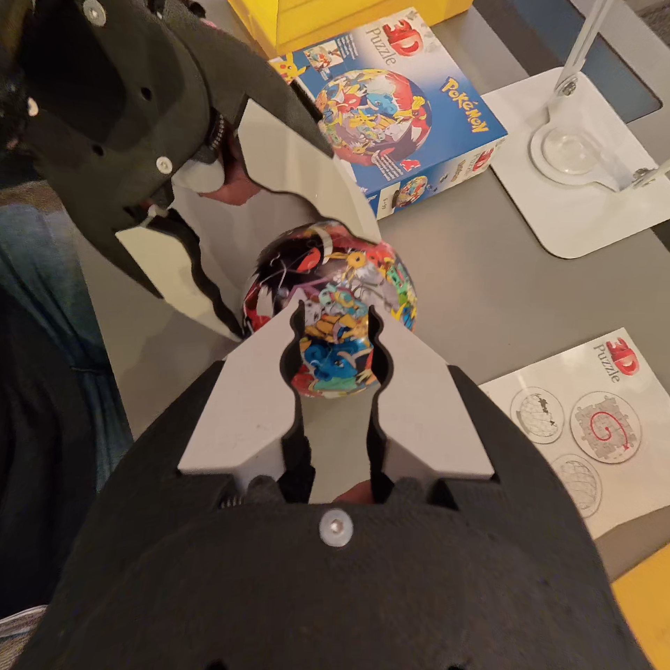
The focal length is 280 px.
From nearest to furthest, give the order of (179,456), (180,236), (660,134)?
(179,456) → (180,236) → (660,134)

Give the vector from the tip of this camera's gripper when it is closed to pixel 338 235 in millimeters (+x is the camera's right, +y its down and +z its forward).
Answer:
(1, -44, 14)

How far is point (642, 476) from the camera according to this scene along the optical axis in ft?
0.824

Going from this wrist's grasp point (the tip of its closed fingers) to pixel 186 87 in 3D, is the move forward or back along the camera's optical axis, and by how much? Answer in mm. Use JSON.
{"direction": "back", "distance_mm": 48}

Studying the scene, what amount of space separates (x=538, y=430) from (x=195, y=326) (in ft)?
1.130

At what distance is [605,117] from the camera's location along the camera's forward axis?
1.083ft

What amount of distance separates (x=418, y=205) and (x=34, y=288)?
436mm

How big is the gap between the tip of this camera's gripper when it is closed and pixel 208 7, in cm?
51.4

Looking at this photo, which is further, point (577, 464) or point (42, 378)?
point (42, 378)

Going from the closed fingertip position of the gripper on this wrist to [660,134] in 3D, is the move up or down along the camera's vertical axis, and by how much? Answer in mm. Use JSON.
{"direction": "up", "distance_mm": 220}

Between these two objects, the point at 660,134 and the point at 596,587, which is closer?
the point at 596,587

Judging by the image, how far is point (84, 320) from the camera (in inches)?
13.11

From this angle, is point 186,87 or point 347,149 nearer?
point 186,87

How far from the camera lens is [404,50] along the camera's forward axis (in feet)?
0.979

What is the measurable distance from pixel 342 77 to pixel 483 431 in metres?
0.366

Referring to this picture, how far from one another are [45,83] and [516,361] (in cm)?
35.1

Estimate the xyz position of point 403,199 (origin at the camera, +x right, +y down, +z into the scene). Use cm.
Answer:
(7.1, -14.1, 29.4)

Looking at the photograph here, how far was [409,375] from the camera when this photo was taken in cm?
8.9

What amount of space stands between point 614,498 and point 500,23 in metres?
0.568

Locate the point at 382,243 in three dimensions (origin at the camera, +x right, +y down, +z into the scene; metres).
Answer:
(0.030, -0.058, 0.178)

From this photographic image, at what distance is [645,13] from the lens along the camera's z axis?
4.253 feet

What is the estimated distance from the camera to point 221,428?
72 millimetres

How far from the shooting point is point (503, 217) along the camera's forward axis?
0.309m

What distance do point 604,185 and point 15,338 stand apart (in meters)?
0.639

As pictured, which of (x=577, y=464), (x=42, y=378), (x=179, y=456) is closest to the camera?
(x=179, y=456)

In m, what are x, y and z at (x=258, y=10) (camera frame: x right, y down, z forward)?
(-0.083, -0.352, 0.305)

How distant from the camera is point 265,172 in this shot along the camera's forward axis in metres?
0.130
